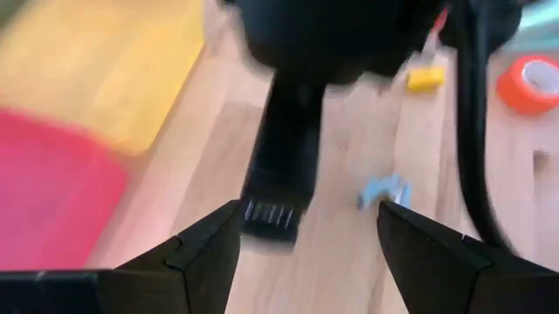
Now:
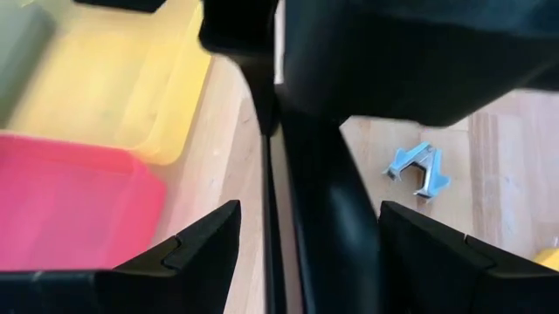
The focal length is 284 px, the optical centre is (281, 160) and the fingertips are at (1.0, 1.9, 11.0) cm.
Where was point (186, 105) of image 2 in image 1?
[164, 97]
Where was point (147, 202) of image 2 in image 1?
[104, 192]
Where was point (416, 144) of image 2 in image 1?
[388, 175]
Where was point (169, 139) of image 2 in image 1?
[139, 130]
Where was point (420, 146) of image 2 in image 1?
[392, 179]
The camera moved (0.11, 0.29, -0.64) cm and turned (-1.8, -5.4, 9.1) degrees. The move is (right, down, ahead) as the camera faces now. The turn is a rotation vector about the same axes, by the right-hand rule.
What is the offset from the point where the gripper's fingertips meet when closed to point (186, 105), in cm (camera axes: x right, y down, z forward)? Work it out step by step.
Same point in image 1: (164, 97)
Lens distortion: small
Without the rotation = (164, 97) rotated by (1.8, 5.4, -9.1) degrees = (185, 107)
Parallax in y = 107 - 105 = 2 px, too small to triangulate
Depth by eye: about 29.9 cm
Right of the camera = (x - centre x) * depth / focal length = (186 - 281) * 29.9 / 284 = -10.0 cm
Down from the camera = (y - centre y) * depth / focal length = (105 - 160) * 29.9 / 284 = -5.8 cm
From the fingertips = (right, down, depth) - fingertips = (-10.0, -5.8, 29.9) - (1.0, 1.9, 11.0) = (-11.0, -7.7, 18.9) cm
If I closed now, would that point be between the fingertips? no
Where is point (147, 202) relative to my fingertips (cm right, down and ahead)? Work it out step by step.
Same point in image 1: (104, 192)
Lens distortion: small
Without the rotation = (104, 192) rotated by (1.8, 5.4, -9.1) degrees = (146, 206)
Parallax in y = 206 - 202 = 4 px, too small to triangulate
Depth by eye: about 25.0 cm
Right of the camera = (x - centre x) * depth / focal length = (147 - 281) * 25.0 / 284 = -11.8 cm
Down from the camera = (y - centre y) * depth / focal length = (202 - 160) * 25.0 / 284 = 3.7 cm
From the fingertips = (right, down, depth) - fingertips = (-11.8, 3.7, 25.0) - (1.0, 1.9, 11.0) = (-12.8, 1.8, 14.0) cm
If I closed now, would that point be between the fingertips? no
